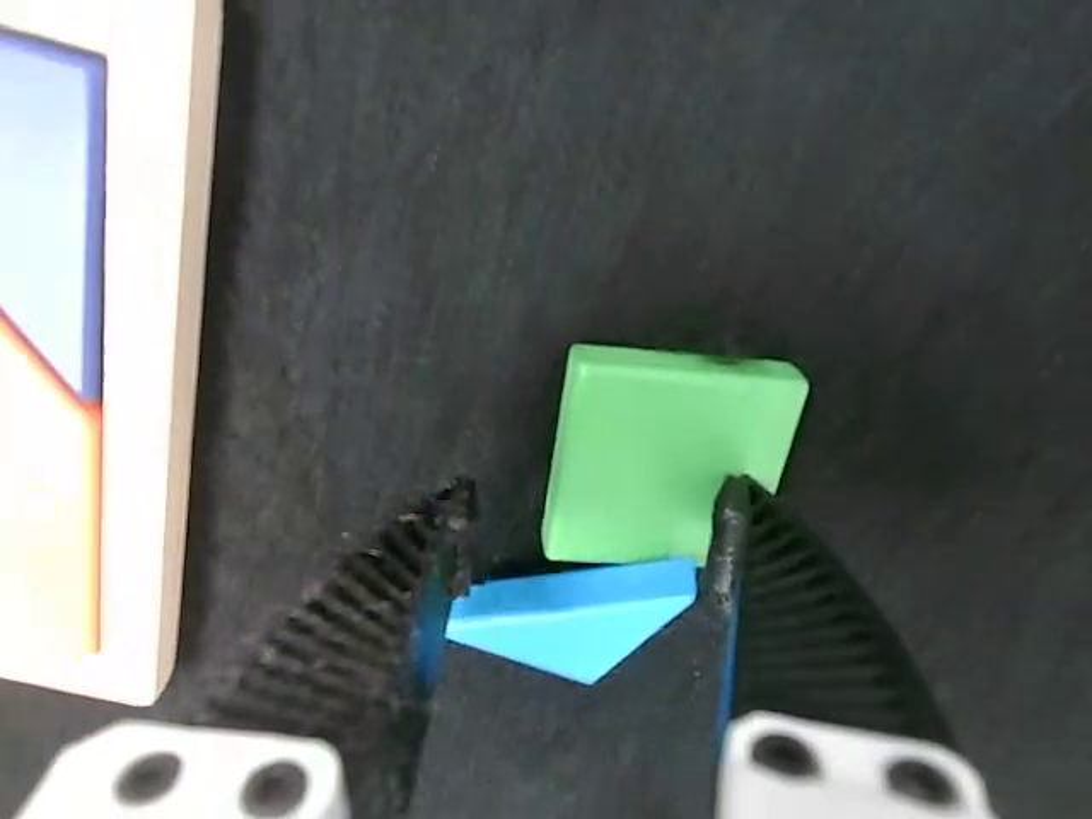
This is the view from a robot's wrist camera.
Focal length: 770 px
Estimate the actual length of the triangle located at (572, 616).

~38 millimeters

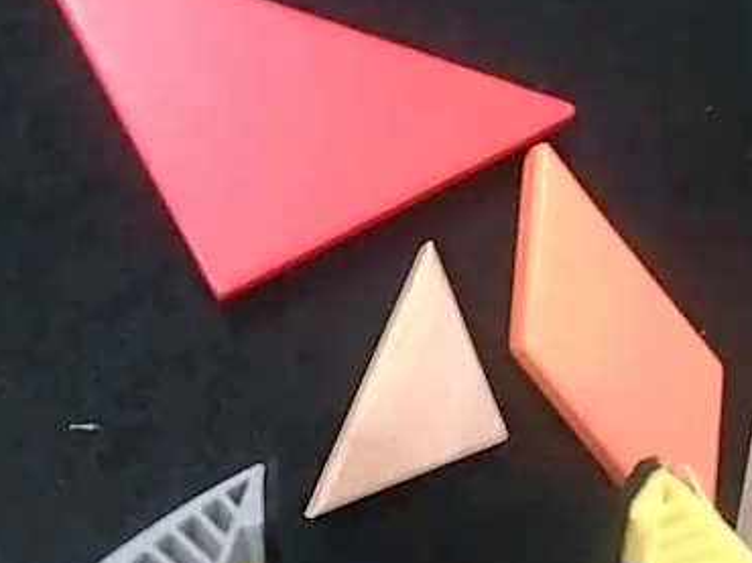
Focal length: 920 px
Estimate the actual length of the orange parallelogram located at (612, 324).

~54 millimeters

